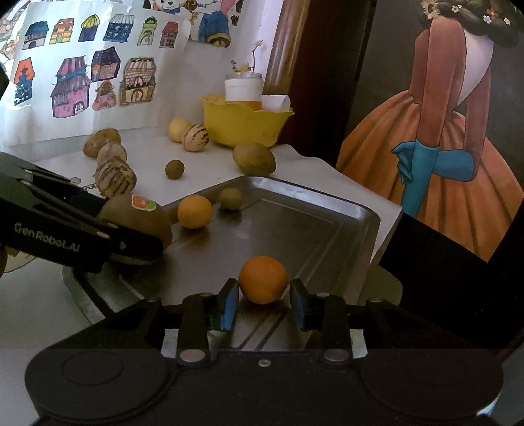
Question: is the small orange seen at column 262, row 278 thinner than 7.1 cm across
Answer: Yep.

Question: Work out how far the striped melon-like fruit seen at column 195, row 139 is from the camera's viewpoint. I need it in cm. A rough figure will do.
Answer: 43

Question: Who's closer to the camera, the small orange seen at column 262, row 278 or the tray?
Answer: small orange

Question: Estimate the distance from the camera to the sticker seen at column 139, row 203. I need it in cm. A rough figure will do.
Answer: 17

